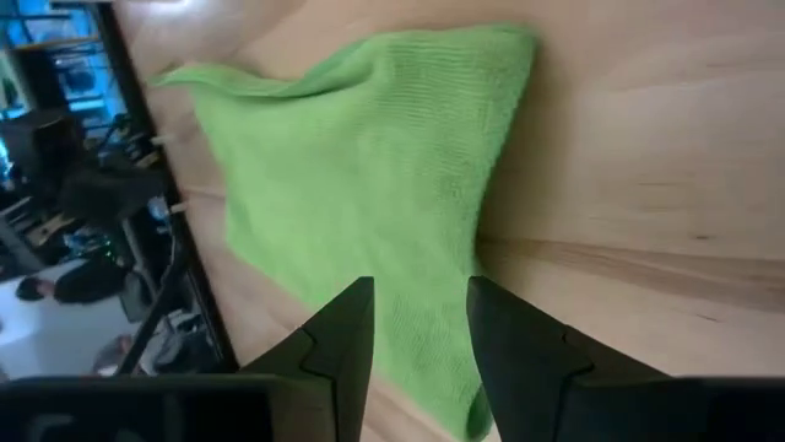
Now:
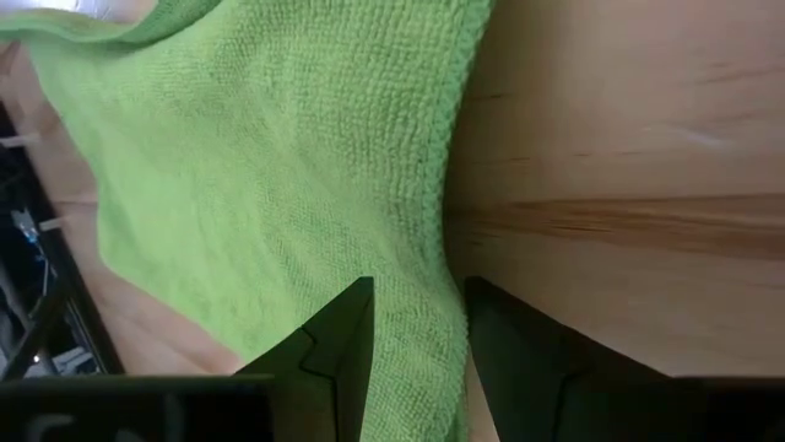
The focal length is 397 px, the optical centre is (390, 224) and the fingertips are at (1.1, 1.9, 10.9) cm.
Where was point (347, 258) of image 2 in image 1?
[416, 263]
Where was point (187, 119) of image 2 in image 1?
[308, 158]
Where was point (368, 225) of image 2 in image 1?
[433, 243]
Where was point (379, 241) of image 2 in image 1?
[439, 254]
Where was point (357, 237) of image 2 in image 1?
[424, 250]
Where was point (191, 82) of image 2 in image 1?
[315, 137]
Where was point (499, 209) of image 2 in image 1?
[521, 242]
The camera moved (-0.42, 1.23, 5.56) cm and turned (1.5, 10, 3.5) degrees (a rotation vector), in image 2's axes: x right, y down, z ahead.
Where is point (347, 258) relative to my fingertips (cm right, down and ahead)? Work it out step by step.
In image 1: (416, 263)
Lens distortion: small
Without the rotation = (416, 263) rotated by (-1.5, -10, -3.5) degrees = (349, 274)
Shift in y = 274 - 258 = 16 px
Pixels from centre = 274 - 224 = 50 px
Depth = (focal length * move down - pixels from centre * move ahead) / shift = (397 * 1.23 - 50 * 5.56) / 16 = (488.31 - 278) / 16 = 210.31 / 16 = 13.1 cm
Right of the camera = (x - centre x) * depth / focal length = (347 - 390) * 13.1 / 397 = -1.4 cm
Down from the camera = (y - centre y) * depth / focal length = (258 - 224) * 13.1 / 397 = 1.1 cm
Offset = (right, down, depth) - fingertips = (-1.4, 1.1, 13.1) - (1.1, 1.9, 10.9) = (-2.5, -0.8, 2.2) cm
Between the fingers? no
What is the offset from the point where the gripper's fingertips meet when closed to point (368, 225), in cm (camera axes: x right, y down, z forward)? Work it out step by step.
In image 1: (433, 243)
Lens distortion: small
Without the rotation = (433, 243) rotated by (-1.5, -10, -3.5) degrees = (365, 253)
Shift in y = 253 - 225 = 28 px
Pixels from centre = 253 - 224 = 29 px
Depth = (focal length * move down - pixels from centre * move ahead) / shift = (397 * 1.23 - 29 * 5.56) / 28 = (488.31 - 161.24) / 28 = 327.07 / 28 = 11.7 cm
Right of the camera = (x - centre x) * depth / focal length = (368 - 390) * 11.7 / 397 = -0.6 cm
Down from the camera = (y - centre y) * depth / focal length = (225 - 224) * 11.7 / 397 = 0.0 cm
Offset = (right, down, depth) - fingertips = (-0.6, 0.0, 11.7) - (1.1, 1.9, 10.9) = (-1.7, -1.9, 0.8) cm
Between the fingers? maybe
